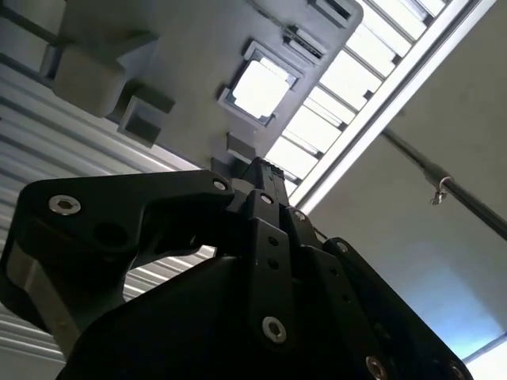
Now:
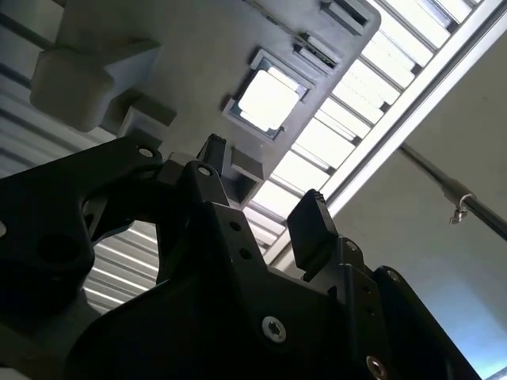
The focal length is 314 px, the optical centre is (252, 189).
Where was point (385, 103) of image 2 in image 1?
[368, 91]
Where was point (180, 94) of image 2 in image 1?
[177, 84]
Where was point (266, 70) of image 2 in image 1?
[258, 60]
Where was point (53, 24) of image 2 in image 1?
[56, 18]
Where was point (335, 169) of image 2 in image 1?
[323, 154]
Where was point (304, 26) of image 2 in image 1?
[293, 19]
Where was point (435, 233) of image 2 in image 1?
[420, 218]
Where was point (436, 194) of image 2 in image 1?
[422, 180]
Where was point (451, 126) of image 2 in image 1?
[436, 114]
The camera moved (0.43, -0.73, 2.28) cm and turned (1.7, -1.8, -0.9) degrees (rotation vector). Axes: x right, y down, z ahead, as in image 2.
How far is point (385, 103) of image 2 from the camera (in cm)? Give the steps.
Same point in image 1: (368, 91)
Lens distortion: small
Without the rotation = (368, 91) rotated by (-1.7, 1.8, 0.9) degrees = (380, 102)
Parallax in x = 380 − 385 = -5 px, too small to triangulate
Estimated depth ≈ 29.4 cm
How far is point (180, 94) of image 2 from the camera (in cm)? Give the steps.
Same point in image 1: (177, 84)
Lens distortion: small
Without the rotation = (177, 84) rotated by (-1.7, 1.8, 0.9) degrees = (190, 94)
Parallax in x = 190 − 180 = 10 px
Pixels from centre = 190 − 252 = -62 px
Depth = (focal length × move right − pixels from centre × move ahead) / parallax = (314 × 0.43 − (-62) × 2.28) / 10 = (135.02 − (-141.36)) / 10 = 276.38 / 10 = 27.6 cm
